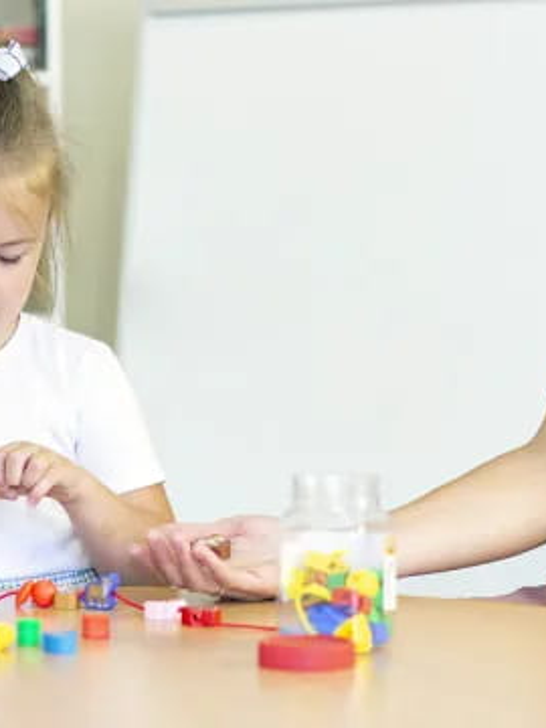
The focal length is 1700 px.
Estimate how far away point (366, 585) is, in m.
1.108
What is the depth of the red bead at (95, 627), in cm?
118.9
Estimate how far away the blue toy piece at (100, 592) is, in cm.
133.7
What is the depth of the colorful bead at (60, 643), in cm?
112.5
